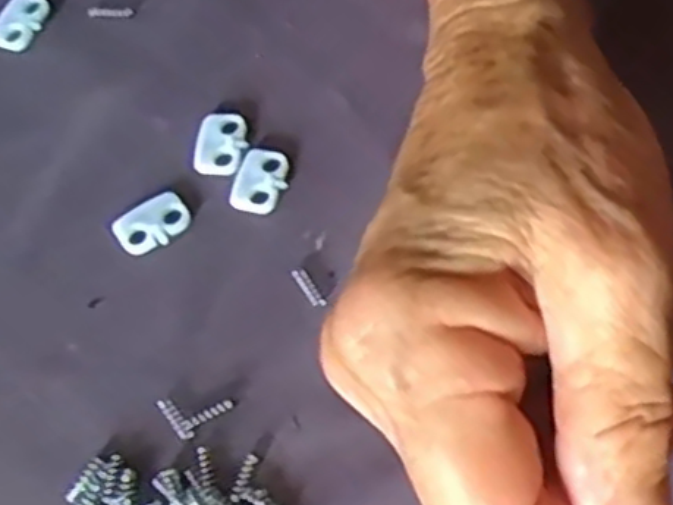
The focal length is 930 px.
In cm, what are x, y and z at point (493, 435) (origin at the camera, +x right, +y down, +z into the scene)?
(2.7, 3.1, 15.5)

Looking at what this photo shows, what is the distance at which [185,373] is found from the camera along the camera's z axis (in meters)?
0.239

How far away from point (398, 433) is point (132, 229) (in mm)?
120

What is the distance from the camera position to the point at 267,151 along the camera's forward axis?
261mm

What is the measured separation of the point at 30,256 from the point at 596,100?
157mm

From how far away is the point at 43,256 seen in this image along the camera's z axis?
0.258m

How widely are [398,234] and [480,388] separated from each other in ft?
0.102

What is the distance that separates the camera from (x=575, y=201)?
158mm

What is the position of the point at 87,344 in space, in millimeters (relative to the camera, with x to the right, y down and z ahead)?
(-61, 23, 245)

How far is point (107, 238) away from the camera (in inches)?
10.13

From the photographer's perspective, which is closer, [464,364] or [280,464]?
[464,364]

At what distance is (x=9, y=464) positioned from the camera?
0.765 feet

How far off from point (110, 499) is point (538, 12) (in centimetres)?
14.5

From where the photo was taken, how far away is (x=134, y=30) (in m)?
0.287

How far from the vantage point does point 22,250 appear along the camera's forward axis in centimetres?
26.1

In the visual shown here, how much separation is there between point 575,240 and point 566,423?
0.033 meters

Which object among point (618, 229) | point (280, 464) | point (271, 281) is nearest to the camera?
point (618, 229)

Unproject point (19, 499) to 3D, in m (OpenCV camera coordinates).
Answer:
(-0.072, 0.057, 0.228)

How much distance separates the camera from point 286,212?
256mm

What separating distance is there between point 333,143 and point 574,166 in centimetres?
11.0

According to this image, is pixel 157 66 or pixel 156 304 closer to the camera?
pixel 156 304

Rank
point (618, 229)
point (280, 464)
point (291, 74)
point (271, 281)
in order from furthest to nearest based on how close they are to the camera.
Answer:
point (291, 74)
point (271, 281)
point (280, 464)
point (618, 229)

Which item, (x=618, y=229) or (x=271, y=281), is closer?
(x=618, y=229)
